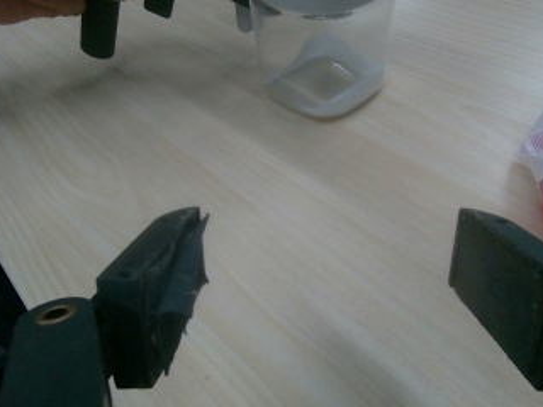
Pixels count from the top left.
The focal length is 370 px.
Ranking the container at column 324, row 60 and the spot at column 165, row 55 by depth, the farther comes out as the spot at column 165, row 55.
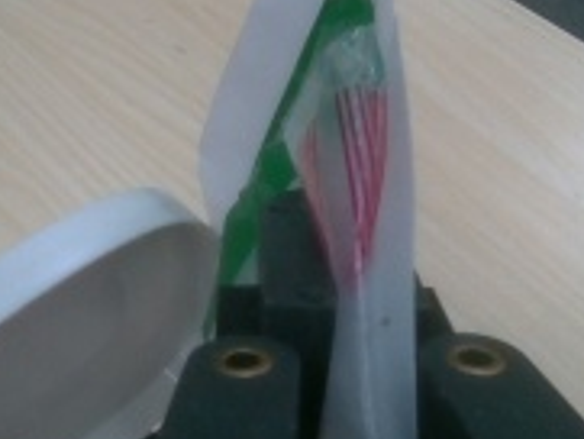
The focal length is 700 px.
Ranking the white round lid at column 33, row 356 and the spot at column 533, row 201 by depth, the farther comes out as the spot at column 533, row 201.
